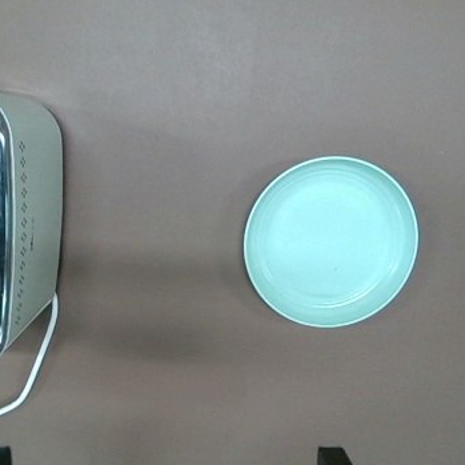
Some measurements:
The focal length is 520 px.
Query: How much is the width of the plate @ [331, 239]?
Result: 20.0 centimetres.
